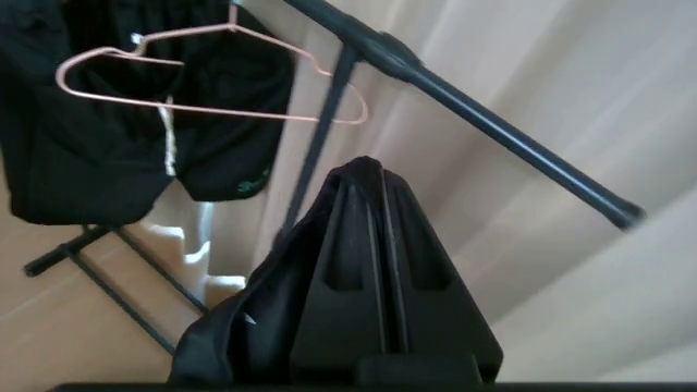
<question>Tell me the distance between the camera and the spot at pixel (24, 63). Report lengths in cm.</question>
<answer>50.3 centimetres</answer>
<question>how much farther is the spot at pixel (206, 295) compared to the spot at pixel (243, 131)
Report lengths in cm.</question>
<answer>60.9 centimetres</answer>
<question>depth of the spot at pixel (58, 245)
Report lengths in cm.</question>
<answer>127.1 centimetres</answer>
<question>What's the spatial distance between the spot at pixel (206, 295) and the spot at pixel (193, 210) (cm)?</question>
<answer>33.9 centimetres</answer>
